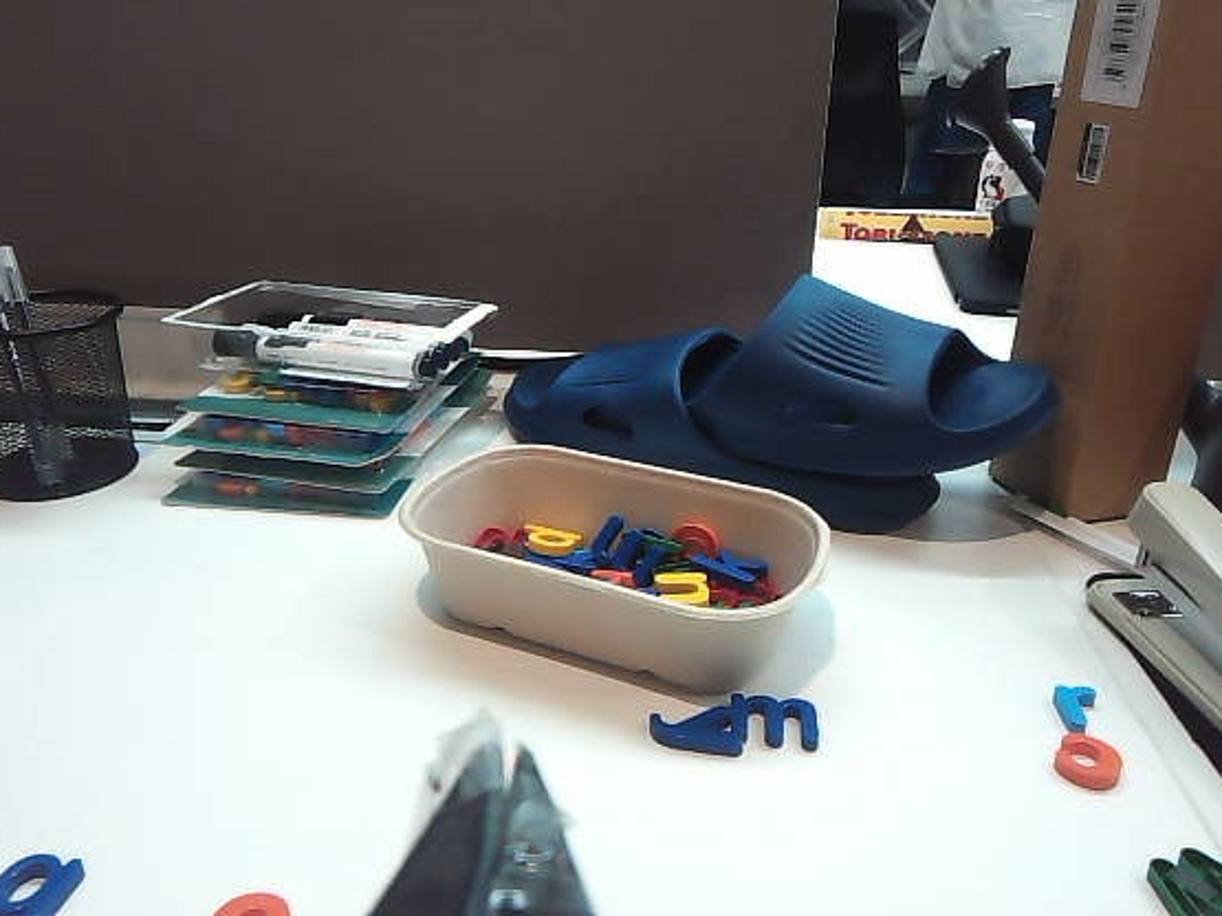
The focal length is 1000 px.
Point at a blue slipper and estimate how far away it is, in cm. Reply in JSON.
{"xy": [844, 386], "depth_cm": 51.8}
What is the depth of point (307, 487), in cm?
56.5
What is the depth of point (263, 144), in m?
0.71
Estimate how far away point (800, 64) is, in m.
0.65
